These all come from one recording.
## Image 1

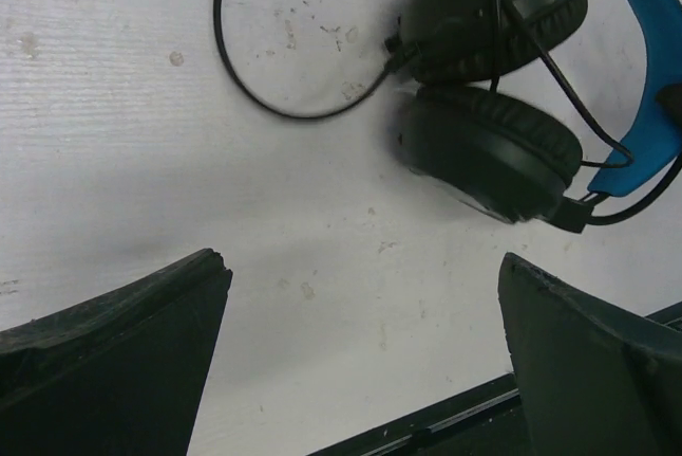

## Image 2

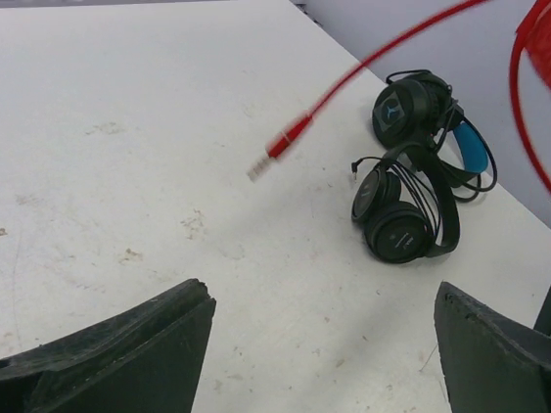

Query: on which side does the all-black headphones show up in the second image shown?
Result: right
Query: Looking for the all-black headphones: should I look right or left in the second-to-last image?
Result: right
